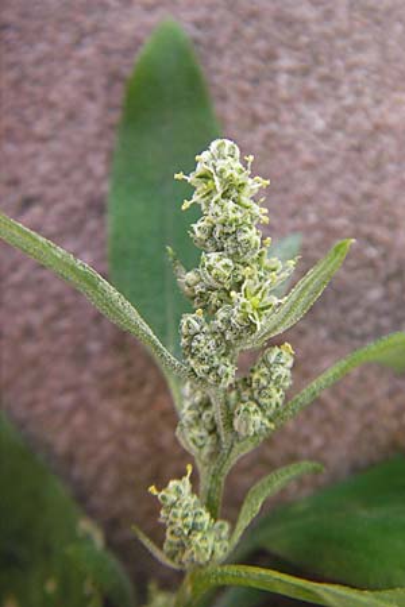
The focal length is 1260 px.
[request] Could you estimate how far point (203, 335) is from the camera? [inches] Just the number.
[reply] 3.3
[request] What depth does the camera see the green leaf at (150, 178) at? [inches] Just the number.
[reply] 4.3
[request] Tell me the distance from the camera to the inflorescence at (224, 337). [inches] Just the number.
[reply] 3.3
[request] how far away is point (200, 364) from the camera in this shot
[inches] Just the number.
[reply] 3.3
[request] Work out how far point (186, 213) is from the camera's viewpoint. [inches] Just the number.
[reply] 4.3
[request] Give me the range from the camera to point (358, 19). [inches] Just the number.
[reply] 4.5
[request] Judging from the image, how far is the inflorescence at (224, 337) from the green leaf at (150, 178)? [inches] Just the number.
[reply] 1.1
